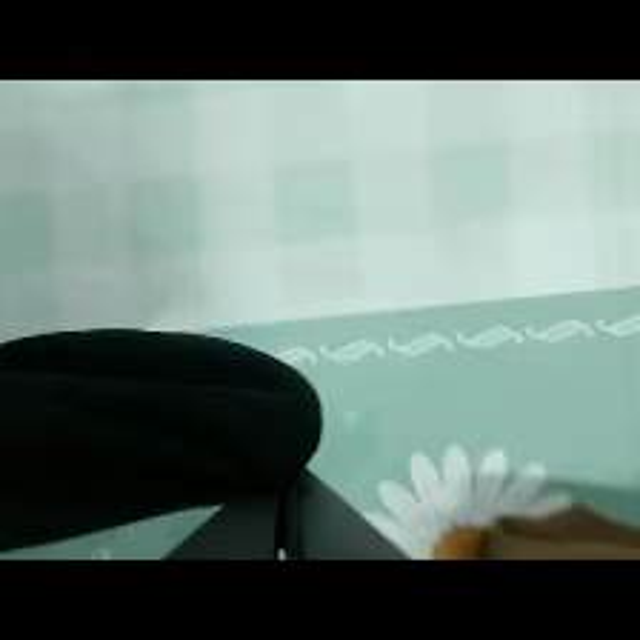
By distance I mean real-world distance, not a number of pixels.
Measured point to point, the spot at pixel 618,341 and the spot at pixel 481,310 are 0.072m apart.
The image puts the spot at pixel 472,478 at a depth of 0.358m.
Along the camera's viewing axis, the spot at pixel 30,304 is 0.373m out.
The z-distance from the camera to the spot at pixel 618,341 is 0.345m.
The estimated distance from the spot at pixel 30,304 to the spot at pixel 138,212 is 0.082m.
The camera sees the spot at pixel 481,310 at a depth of 0.351m.
